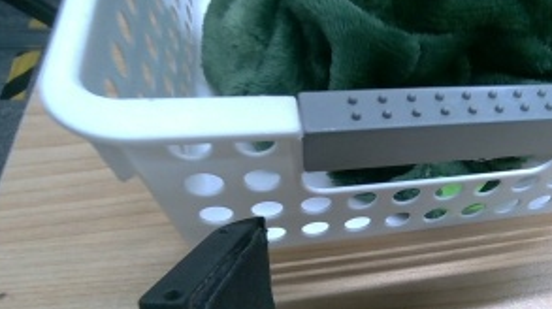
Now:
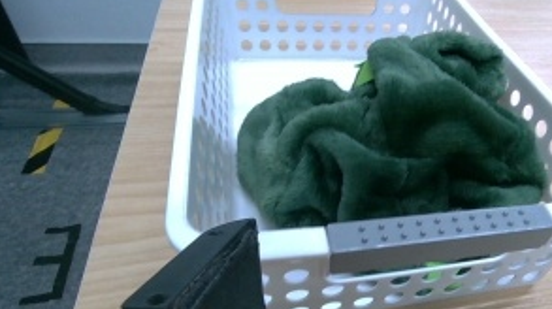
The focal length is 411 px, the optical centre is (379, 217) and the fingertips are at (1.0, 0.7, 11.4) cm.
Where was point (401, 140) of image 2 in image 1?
[413, 6]
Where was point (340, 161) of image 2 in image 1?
[327, 28]
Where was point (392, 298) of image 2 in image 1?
[395, 220]
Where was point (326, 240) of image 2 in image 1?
[298, 113]
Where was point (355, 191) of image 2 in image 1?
[347, 72]
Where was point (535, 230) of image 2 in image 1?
out of view
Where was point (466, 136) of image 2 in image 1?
[502, 0]
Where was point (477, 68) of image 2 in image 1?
out of view
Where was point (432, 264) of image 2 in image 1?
[451, 170]
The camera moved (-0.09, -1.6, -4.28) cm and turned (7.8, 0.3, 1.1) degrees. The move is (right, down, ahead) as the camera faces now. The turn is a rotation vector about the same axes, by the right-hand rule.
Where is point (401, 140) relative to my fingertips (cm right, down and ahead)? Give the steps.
Same point in image 1: (413, 6)
Lens distortion: small
Without the rotation = (413, 6) rotated by (-7.8, -0.3, -1.1) degrees = (406, 72)
Shift in y = 72 - 140 = -68 px
Pixels from centre = 72 - 217 = -145 px
Depth = (focal length * move down - pixels from centre * move ahead) / shift = (411 * (-1.6) - (-145) * (-4.28)) / (-68) = (-657.6 - 620.6) / (-68) = -1278.2 / (-68) = 18.8 cm
Right of the camera = (x - centre x) * depth / focal length = (401 - 379) * 18.8 / 411 = 1.0 cm
Down from the camera = (y - centre y) * depth / focal length = (140 - 217) * 18.8 / 411 = -3.5 cm
From the fingertips = (right, down, depth) - fingertips = (1.0, -3.5, 18.8) - (1.0, 0.7, 11.4) = (0.0, -4.2, 7.4) cm
Would the fingertips close on that exact spot? no
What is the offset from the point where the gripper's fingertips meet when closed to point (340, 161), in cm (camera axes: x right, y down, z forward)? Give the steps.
Same point in image 1: (327, 28)
Lens distortion: small
Without the rotation = (327, 28) rotated by (-7.8, -0.3, -1.1) degrees = (325, 93)
Shift in y = 93 - 161 = -68 px
Pixels from centre = 93 - 217 = -124 px
Depth = (focal length * move down - pixels from centre * move ahead) / shift = (411 * (-1.6) - (-124) * (-4.28)) / (-68) = (-657.6 - 530.72) / (-68) = -1188.32 / (-68) = 17.5 cm
Right of the camera = (x - centre x) * depth / focal length = (340 - 379) * 17.5 / 411 = -1.7 cm
Down from the camera = (y - centre y) * depth / focal length = (161 - 217) * 17.5 / 411 = -2.4 cm
From the fingertips = (right, down, depth) - fingertips = (-1.7, -2.4, 17.5) - (1.0, 0.7, 11.4) = (-2.7, -3.1, 6.1) cm
Would the fingertips close on that exact spot? no
